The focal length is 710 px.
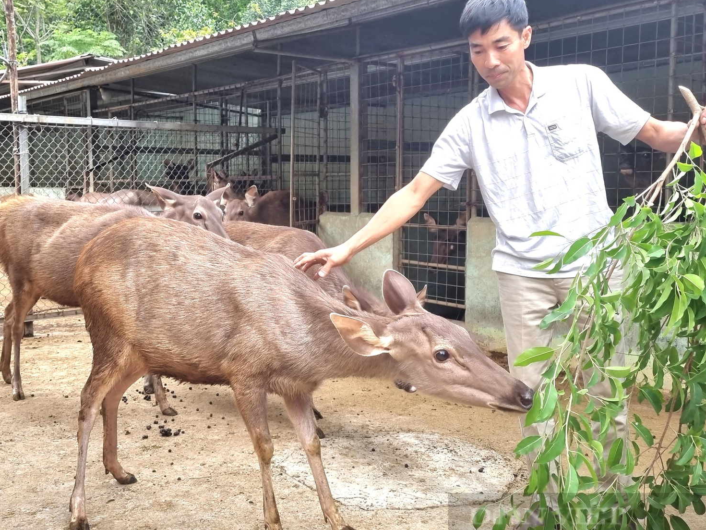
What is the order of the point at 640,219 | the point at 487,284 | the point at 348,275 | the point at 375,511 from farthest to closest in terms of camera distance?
the point at 348,275 → the point at 487,284 → the point at 375,511 → the point at 640,219

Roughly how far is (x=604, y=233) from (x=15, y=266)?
5.20 meters

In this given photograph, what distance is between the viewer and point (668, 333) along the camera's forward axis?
8.76ft

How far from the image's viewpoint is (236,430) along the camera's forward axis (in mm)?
5195

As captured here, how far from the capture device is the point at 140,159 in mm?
13770

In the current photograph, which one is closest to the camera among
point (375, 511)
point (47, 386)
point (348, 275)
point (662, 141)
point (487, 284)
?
point (662, 141)

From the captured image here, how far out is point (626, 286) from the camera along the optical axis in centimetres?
259

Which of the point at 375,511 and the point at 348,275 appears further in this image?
the point at 348,275

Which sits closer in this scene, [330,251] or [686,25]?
[330,251]

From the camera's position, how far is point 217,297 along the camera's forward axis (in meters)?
3.63

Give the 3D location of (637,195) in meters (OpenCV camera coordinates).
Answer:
(0.96, -0.23, 2.44)

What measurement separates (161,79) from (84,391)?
28.8 feet

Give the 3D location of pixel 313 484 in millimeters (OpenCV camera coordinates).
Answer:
(-236, 1288, 4217)

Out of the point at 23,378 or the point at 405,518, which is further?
the point at 23,378

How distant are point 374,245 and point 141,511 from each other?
522cm

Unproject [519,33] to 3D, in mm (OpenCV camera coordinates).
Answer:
(745, -1034, 3204)

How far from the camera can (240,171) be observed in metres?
12.5

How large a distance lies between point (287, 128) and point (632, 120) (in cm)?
960

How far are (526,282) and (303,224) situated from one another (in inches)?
257

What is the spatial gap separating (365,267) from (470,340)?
212 inches

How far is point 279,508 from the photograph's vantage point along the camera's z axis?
3.89 m

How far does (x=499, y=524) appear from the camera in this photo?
314cm

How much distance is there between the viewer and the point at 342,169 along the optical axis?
41.6 feet
